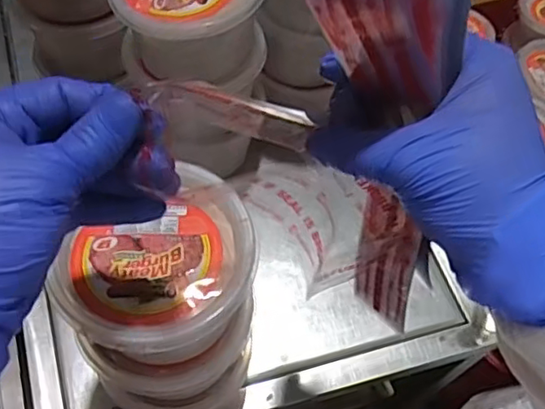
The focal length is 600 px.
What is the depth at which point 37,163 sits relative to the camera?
209mm

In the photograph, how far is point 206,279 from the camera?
1.100 feet

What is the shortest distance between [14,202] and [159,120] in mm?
69

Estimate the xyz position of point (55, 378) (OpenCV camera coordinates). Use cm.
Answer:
(-19.2, 15.4, 50.3)

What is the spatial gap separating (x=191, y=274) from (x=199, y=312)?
0.92 inches

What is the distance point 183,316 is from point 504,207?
0.174 meters

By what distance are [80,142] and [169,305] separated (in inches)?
5.06

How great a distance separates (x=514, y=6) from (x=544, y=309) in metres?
0.878

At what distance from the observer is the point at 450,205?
0.776ft

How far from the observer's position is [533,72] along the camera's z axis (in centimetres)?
89.7

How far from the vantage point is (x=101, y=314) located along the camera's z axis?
31.8cm

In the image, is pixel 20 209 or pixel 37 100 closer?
pixel 20 209

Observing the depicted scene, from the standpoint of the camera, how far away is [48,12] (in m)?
0.536

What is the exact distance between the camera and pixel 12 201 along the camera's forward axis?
7.86 inches

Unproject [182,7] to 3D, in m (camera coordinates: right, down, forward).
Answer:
(-0.071, -0.148, 0.460)

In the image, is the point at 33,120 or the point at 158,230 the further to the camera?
the point at 158,230

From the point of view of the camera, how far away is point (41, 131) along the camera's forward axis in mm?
230

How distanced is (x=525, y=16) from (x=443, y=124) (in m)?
0.833

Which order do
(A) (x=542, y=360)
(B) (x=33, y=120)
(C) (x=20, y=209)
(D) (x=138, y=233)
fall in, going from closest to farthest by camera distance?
(C) (x=20, y=209) < (B) (x=33, y=120) < (A) (x=542, y=360) < (D) (x=138, y=233)

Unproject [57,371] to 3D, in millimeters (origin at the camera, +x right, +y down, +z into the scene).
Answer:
(-192, 148, 506)

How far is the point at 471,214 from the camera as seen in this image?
23.3cm

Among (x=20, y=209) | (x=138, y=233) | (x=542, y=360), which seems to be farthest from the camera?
(x=138, y=233)

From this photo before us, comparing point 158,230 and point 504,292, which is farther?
point 158,230
